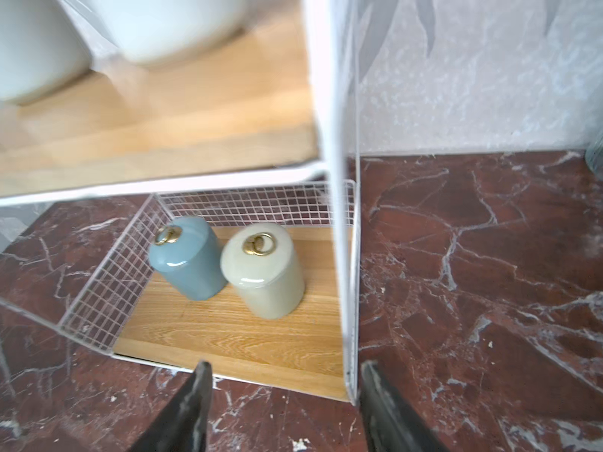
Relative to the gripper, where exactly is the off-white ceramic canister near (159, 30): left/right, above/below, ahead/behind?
left by 58 millimetres, up by 111 millimetres, forward by 77 millimetres
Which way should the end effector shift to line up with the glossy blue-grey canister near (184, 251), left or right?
left
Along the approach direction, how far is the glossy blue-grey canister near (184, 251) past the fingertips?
173 millimetres
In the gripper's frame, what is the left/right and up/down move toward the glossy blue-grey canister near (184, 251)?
left by 111 millimetres, down by 57 millimetres
